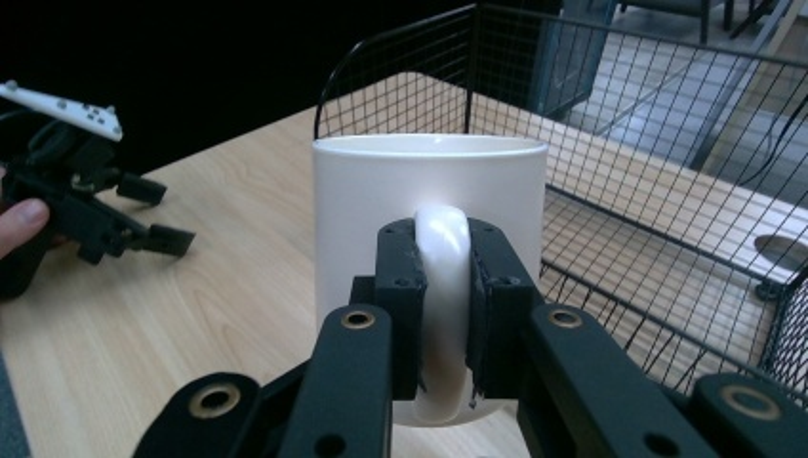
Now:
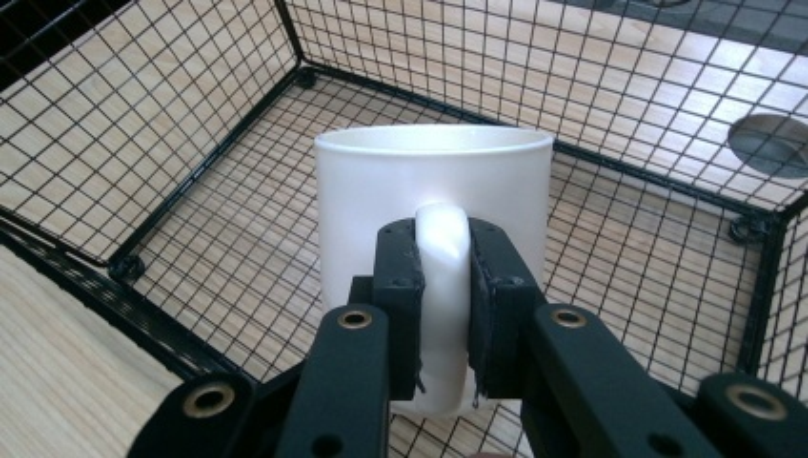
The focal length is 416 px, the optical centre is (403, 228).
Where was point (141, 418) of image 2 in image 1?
hidden
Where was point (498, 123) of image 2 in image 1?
[597, 205]
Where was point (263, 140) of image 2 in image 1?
hidden
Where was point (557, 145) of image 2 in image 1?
[637, 224]
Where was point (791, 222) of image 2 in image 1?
[795, 290]
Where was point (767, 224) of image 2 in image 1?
[780, 291]
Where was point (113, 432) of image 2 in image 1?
hidden
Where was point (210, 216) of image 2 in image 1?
hidden
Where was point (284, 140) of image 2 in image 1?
hidden
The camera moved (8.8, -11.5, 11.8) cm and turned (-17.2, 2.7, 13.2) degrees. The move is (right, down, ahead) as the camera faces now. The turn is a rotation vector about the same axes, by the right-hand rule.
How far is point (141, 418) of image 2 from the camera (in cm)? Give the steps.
Same point in image 1: hidden, so can't triangulate
Depth by eye ≈ 20.5 cm
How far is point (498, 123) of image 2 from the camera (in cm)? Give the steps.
Same point in image 1: (597, 205)
Lens distortion: small
Corrected for the turn = (597, 205) rotated by (17.2, -2.7, -13.2) degrees = (562, 31)
Shift in y = 31 − 123 = -92 px
Pixels from centre = 31 − 228 = -197 px
Depth = (focal length × move down − pixels from centre × move ahead) ÷ shift = (416 × (-11.5) − (-197) × 11.8) ÷ (-92) = (-4784 − (-2324.6)) ÷ (-92) = -2459.4 ÷ (-92) = 26.7 cm
